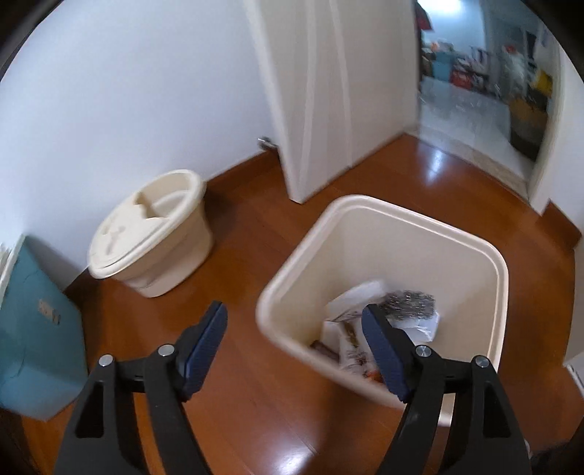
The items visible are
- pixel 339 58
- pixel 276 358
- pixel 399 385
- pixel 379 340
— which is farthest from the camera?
pixel 339 58

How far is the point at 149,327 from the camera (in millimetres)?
469

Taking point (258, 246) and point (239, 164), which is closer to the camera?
point (258, 246)

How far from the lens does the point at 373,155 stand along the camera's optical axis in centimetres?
82.6

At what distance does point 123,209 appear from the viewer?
53.8cm

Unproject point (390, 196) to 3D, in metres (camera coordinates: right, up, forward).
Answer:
(0.313, 0.154, 0.645)

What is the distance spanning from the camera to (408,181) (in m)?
0.687

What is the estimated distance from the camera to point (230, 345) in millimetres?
419

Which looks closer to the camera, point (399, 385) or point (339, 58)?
point (399, 385)

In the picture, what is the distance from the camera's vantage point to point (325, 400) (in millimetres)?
326

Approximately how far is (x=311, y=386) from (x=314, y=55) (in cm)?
79.1

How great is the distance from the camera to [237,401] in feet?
1.119

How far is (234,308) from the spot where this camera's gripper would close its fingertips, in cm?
38.3

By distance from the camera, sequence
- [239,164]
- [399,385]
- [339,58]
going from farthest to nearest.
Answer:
1. [239,164]
2. [339,58]
3. [399,385]

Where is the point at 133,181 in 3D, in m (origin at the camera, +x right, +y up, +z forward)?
(-0.503, 0.210, 0.578)

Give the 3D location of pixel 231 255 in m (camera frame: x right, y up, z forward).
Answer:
(-0.154, -0.024, 0.585)

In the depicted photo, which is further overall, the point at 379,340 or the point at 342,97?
the point at 342,97

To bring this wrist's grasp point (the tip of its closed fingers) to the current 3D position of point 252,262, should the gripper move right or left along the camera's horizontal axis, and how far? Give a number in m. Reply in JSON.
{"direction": "left", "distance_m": 0.093}

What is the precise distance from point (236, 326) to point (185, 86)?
70.2 cm

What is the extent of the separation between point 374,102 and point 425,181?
36.6cm

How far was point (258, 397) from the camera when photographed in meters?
0.345

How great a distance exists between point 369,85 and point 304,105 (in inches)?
13.39

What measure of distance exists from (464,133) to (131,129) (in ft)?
5.519

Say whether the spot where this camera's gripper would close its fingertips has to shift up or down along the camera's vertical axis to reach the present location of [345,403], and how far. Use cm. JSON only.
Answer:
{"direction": "down", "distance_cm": 23.9}

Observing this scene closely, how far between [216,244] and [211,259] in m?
0.054

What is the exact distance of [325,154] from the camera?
0.690 m

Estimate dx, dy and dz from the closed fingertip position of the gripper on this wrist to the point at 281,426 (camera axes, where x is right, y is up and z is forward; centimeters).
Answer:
(-1.4, -28.0, 17.3)
